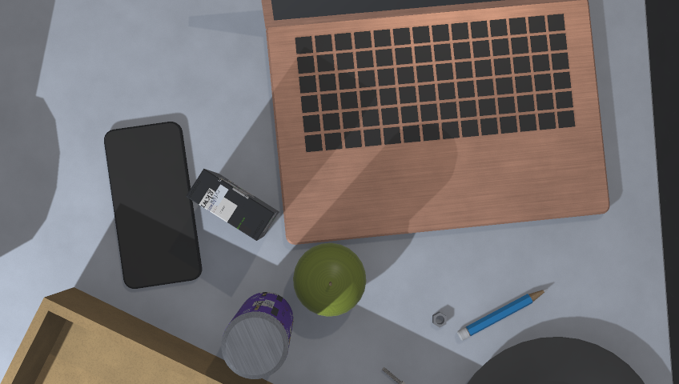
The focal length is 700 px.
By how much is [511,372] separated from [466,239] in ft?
0.441

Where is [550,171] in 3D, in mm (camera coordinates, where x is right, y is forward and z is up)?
(205, 681, 20)

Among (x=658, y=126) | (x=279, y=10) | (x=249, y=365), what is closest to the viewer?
(x=249, y=365)

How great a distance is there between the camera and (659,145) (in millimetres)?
1045

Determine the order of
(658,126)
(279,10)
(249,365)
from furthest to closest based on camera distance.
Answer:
(658,126) > (279,10) > (249,365)

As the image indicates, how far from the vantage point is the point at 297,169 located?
67.2 centimetres

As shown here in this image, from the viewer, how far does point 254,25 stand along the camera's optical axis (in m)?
0.685

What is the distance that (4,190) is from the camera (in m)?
0.673

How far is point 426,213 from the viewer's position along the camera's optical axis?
2.217 ft

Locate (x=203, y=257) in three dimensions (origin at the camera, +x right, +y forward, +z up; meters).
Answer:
(-0.132, 0.679, -0.063)

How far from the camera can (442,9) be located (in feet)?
2.218

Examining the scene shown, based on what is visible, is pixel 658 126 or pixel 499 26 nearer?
pixel 499 26

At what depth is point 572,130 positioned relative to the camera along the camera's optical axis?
2.239ft

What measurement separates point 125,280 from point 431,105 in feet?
1.112

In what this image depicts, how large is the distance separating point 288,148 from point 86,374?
11.43 inches

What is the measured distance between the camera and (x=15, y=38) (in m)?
0.677

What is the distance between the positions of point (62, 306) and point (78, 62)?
238 millimetres

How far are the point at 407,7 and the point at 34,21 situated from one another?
0.360 metres

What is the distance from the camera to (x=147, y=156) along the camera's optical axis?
0.671 m

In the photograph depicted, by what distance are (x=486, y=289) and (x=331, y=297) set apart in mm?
165

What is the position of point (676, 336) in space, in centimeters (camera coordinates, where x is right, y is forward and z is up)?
(49.6, 102.9, -21.2)

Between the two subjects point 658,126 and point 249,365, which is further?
point 658,126
